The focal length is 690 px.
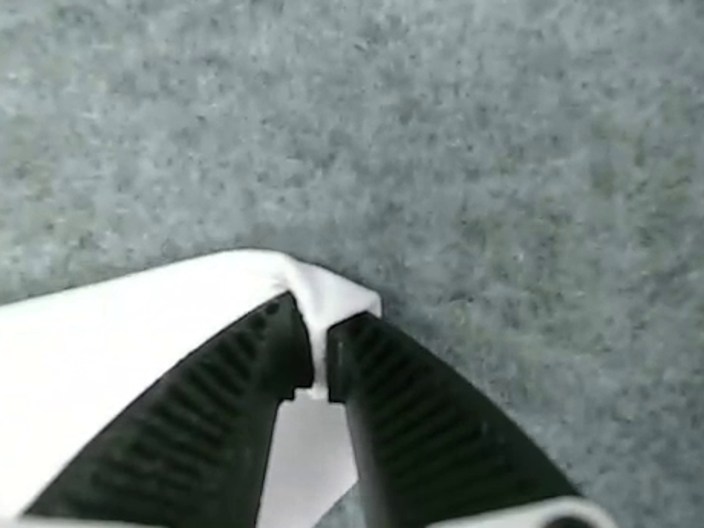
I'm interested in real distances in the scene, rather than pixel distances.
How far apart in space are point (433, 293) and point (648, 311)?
0.04 meters

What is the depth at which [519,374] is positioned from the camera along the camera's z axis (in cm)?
12.5

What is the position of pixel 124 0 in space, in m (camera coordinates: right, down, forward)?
(-0.036, -0.042, 0.110)

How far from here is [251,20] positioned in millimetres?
109

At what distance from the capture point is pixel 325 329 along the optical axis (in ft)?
0.39

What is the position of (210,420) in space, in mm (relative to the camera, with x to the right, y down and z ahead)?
(-20, 22, 100)

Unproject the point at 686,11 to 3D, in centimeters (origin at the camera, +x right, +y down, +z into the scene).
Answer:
(5.1, -3.9, 10.4)

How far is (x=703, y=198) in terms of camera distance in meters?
0.11

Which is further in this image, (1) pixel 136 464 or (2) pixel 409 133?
(2) pixel 409 133

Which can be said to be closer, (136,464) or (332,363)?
(136,464)

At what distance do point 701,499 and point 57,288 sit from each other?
0.12m

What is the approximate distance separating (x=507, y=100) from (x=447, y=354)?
46 mm

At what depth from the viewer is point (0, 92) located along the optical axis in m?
0.12

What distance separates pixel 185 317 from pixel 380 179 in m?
0.04

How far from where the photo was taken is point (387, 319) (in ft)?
0.41

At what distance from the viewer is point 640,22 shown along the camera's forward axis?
10.5cm

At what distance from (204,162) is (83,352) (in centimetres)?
4.1

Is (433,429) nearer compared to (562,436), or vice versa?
(433,429)

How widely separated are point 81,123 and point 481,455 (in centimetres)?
8.3

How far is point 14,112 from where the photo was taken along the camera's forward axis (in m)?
0.12

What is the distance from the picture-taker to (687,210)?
0.11 metres
